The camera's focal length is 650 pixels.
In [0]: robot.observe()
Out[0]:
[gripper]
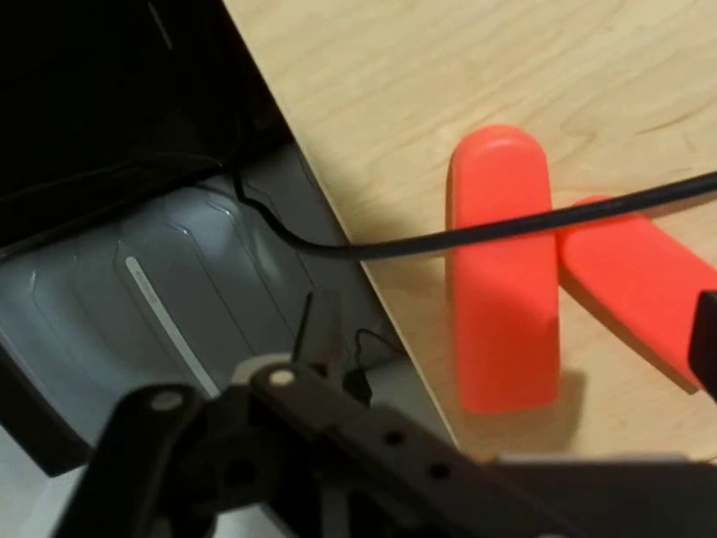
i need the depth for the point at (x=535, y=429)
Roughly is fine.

approx. 293 millimeters

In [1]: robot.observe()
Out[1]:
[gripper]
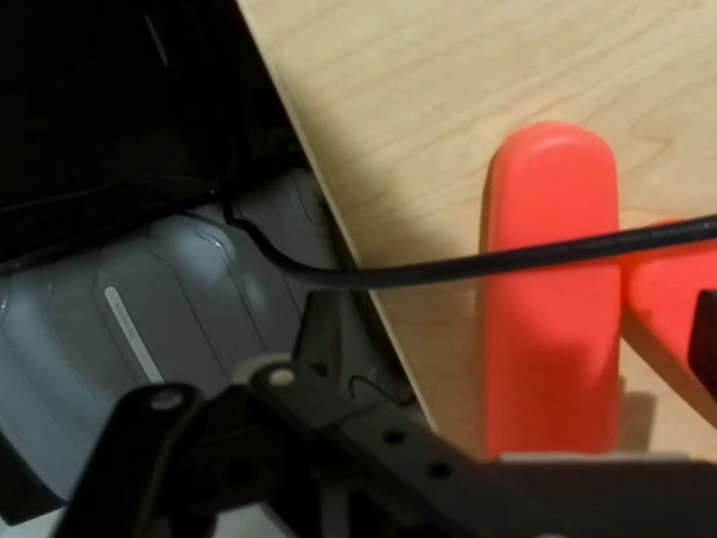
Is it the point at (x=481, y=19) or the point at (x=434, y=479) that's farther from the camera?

the point at (x=481, y=19)

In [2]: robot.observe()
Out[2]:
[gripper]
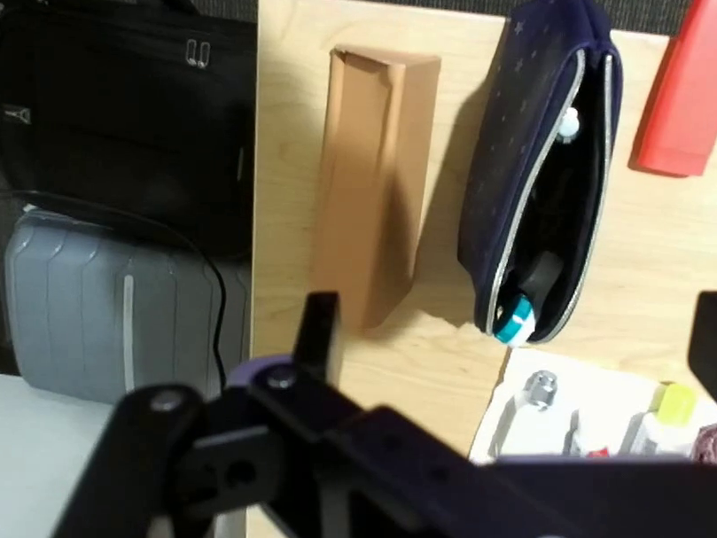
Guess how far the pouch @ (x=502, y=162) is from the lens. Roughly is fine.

approx. 332 millimeters

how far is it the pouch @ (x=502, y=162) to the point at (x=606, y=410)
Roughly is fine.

approx. 245 millimeters

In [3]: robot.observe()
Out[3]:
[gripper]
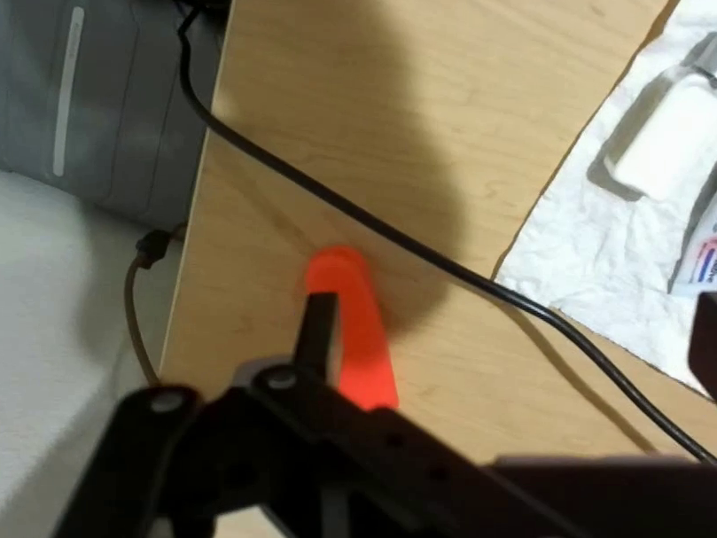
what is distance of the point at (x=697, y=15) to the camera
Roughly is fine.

approx. 276 millimeters

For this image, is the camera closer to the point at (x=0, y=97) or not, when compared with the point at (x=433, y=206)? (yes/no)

no

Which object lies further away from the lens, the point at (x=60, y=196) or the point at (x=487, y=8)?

the point at (x=60, y=196)

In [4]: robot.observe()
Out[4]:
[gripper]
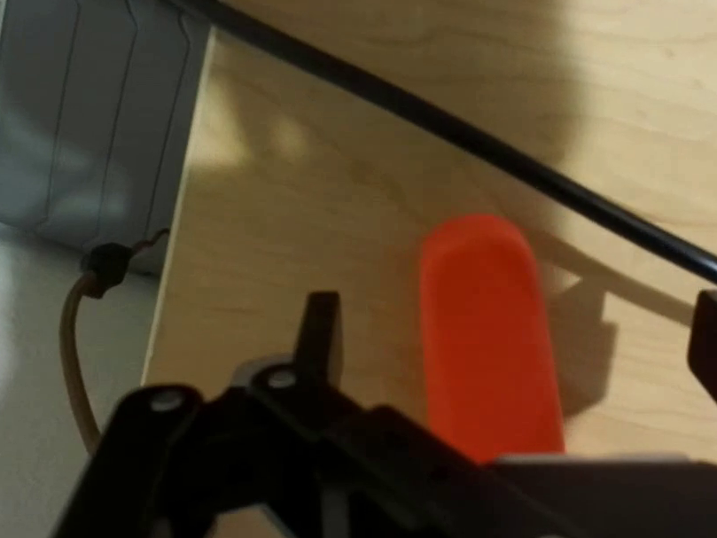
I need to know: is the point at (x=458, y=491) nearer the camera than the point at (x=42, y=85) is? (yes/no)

yes

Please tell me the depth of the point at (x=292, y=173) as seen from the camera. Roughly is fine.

approx. 185 millimeters

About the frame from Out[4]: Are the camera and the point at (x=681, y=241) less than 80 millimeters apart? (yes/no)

no

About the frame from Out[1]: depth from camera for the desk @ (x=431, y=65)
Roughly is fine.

approx. 178 millimeters

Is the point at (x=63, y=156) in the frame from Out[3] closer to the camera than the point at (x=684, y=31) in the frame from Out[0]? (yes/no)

no

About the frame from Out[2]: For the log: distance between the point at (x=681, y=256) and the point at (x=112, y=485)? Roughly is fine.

approx. 422 millimeters

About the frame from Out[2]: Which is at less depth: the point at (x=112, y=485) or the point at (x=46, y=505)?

the point at (x=112, y=485)

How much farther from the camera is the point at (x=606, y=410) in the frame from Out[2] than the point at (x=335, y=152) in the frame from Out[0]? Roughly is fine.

242 millimeters

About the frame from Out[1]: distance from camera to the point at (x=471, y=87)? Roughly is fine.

approx. 180 millimeters

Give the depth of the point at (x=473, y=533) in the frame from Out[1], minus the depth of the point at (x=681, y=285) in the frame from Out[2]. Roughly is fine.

-363 millimeters

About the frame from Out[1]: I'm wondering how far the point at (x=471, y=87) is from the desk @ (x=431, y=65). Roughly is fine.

approx. 13 millimeters

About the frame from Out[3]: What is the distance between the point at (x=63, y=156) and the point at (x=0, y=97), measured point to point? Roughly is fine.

approx. 113 millimeters

